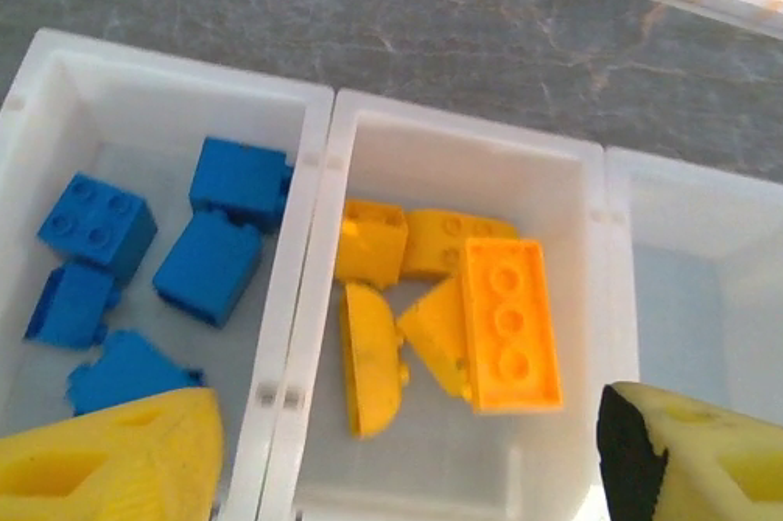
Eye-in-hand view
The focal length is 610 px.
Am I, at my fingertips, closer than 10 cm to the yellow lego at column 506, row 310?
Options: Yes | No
No
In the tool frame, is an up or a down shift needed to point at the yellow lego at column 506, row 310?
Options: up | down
down
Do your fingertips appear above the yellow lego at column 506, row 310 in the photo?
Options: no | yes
no
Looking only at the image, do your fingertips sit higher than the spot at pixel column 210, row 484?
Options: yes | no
yes
